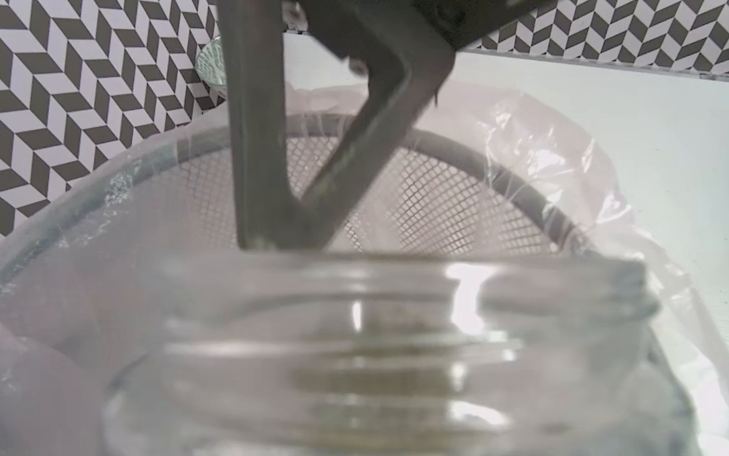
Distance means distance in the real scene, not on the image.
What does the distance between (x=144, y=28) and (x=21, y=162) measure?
7.75 inches

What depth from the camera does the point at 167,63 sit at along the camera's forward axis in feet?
1.739

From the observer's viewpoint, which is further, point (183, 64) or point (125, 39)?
point (183, 64)

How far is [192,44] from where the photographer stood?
1.853 feet

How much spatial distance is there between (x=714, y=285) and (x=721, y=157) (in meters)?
0.156

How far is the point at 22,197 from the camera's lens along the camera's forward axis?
0.397 m

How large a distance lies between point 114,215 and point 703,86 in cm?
63.6

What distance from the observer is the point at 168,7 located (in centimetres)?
51.9

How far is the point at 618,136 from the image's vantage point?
1.610ft

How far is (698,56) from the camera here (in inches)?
22.22

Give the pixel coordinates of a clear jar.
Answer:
(389, 387)

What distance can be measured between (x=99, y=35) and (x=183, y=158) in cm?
37.0

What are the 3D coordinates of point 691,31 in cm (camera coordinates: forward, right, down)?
(54.7, 41.4, -23.1)

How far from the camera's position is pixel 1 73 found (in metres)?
0.368

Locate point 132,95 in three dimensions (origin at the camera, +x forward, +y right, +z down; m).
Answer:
(0.493, -0.265, -0.139)

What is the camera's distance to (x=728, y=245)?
40.4 centimetres

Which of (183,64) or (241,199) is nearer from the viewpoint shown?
(241,199)
